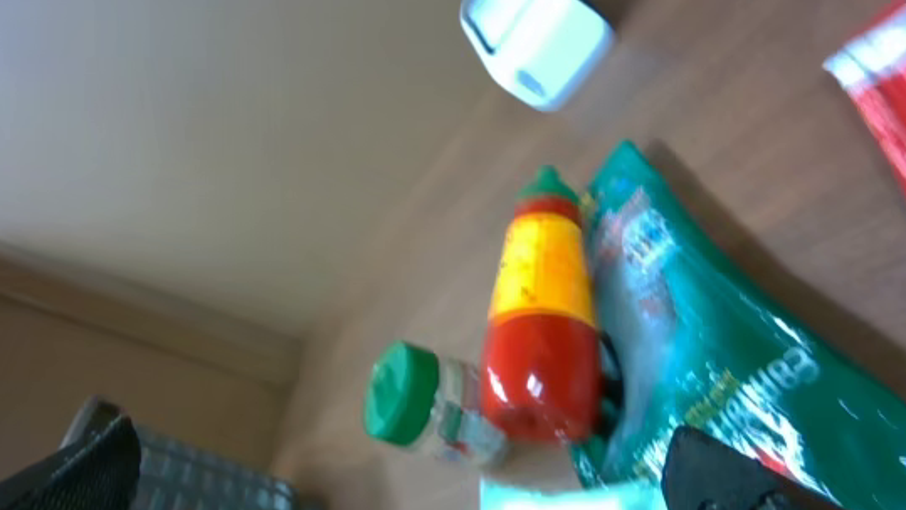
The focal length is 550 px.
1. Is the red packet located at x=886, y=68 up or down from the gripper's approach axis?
Up
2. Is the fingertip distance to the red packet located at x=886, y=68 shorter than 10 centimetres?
No
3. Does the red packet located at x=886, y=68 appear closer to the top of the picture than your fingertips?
Yes
